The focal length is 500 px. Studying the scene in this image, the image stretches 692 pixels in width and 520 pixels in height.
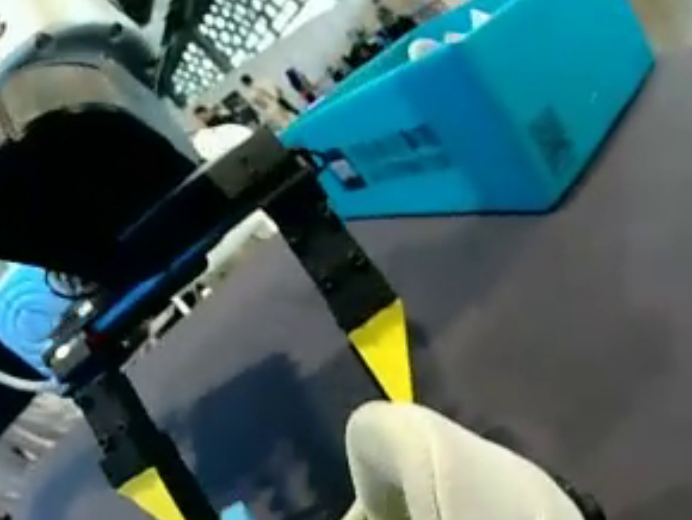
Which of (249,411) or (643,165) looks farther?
(249,411)

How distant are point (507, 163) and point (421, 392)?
0.188 meters

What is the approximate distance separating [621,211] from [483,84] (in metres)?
0.126

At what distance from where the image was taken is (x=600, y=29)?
40.2 cm

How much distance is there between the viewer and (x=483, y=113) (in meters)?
0.349

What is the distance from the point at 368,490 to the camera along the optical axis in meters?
0.110

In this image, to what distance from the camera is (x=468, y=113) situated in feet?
1.177

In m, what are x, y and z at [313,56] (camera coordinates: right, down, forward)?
(-0.356, -3.039, 7.039)

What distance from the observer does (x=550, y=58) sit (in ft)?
1.189

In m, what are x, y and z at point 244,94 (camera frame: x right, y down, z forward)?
(-1.414, -2.534, 7.198)

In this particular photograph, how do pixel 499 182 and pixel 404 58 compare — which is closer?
pixel 499 182

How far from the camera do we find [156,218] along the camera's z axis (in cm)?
17.0

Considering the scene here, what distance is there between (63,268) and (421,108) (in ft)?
1.018

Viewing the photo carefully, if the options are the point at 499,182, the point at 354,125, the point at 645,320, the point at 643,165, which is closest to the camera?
the point at 645,320

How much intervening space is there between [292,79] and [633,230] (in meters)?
7.371

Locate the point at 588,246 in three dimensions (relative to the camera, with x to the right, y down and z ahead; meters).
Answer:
(0.159, -0.015, 0.302)

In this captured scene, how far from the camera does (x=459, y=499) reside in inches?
3.59

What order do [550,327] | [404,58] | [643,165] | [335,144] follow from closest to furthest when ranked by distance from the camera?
[550,327]
[643,165]
[335,144]
[404,58]

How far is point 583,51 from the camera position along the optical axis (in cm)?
38.6

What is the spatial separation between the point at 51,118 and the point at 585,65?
42.1 centimetres

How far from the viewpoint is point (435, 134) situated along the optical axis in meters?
0.405

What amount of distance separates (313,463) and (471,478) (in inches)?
8.65

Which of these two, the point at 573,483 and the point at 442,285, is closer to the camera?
the point at 573,483
